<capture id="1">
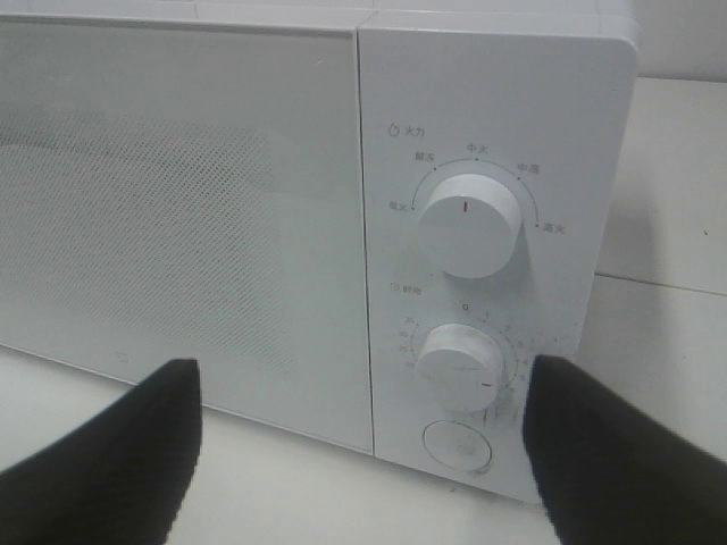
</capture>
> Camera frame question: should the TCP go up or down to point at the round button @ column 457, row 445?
To face the round button @ column 457, row 445 head-on, the arm should shift in its camera frame down.
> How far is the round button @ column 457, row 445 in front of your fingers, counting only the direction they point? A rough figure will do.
The round button @ column 457, row 445 lies ahead of the gripper tips, along the gripper axis, by 14 cm.
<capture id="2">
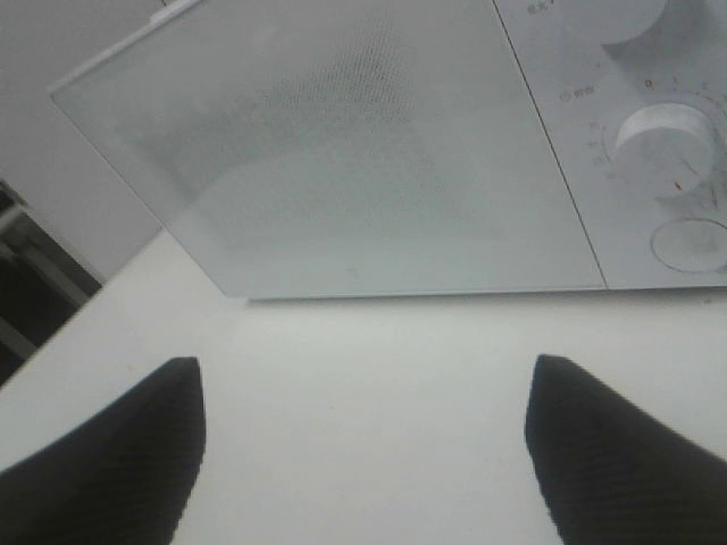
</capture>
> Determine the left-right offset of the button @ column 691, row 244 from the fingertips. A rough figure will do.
In the left-right direction, the button @ column 691, row 244 is displaced from the claw by 16 cm right.
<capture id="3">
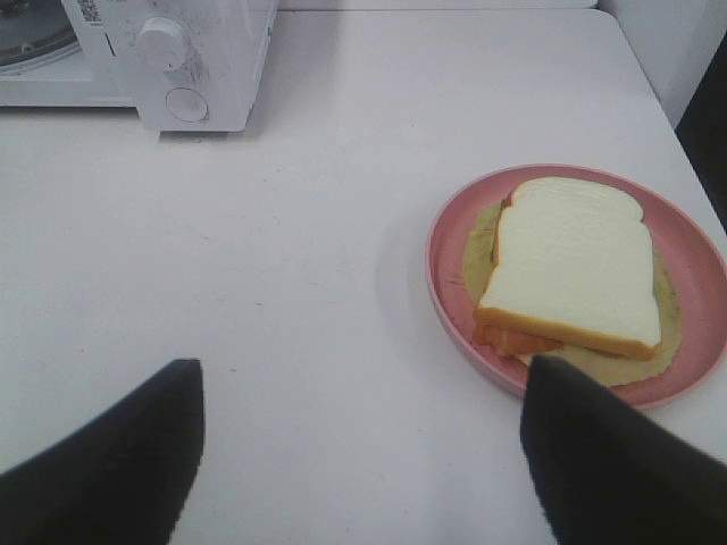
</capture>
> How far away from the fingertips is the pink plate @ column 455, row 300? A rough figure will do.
The pink plate @ column 455, row 300 lies roughly 30 cm from the fingertips.
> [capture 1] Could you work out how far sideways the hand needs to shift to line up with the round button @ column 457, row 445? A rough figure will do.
The horizontal offset in the image from the tool tip to the round button @ column 457, row 445 is 5 cm right.
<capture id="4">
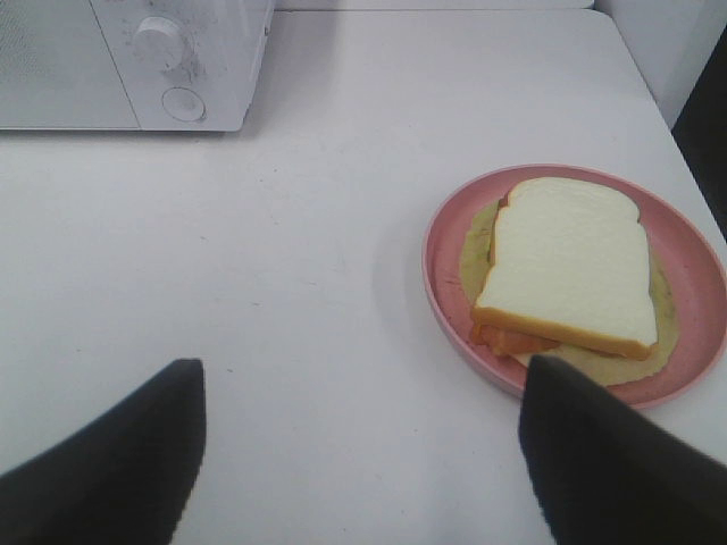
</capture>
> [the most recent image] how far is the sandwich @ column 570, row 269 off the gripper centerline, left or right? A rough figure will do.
Compared with the fingertips, the sandwich @ column 570, row 269 sits off to the side by 14 cm right.
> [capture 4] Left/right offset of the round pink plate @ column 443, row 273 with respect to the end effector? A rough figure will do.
The off-center distance of the round pink plate @ column 443, row 273 from the gripper centerline is 7 cm right.
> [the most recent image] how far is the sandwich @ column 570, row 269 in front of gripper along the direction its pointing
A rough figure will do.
Along the gripper's pointing direction, the sandwich @ column 570, row 269 lies ahead of the fingertips by 24 cm.
